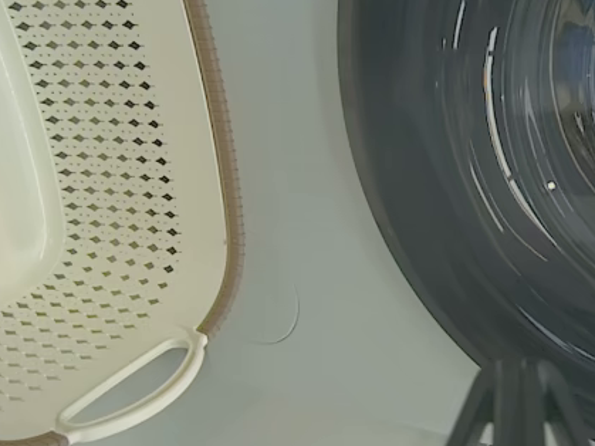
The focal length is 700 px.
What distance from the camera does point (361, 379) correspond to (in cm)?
53.1

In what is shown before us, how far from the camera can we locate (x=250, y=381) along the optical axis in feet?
1.921

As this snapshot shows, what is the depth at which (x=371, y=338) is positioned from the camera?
51.4 centimetres

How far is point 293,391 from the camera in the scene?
567mm

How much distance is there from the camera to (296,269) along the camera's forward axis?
52.4 cm

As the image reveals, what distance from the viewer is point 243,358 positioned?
579 mm

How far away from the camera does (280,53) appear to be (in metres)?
0.471
